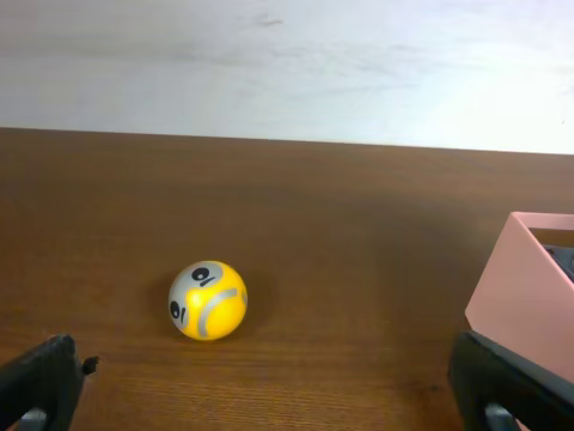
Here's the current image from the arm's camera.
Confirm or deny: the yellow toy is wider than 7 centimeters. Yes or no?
No.
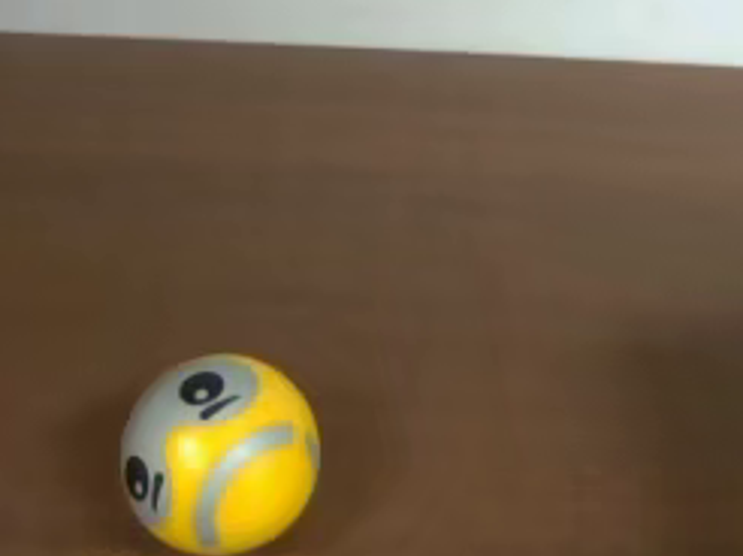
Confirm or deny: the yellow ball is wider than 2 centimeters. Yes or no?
Yes.
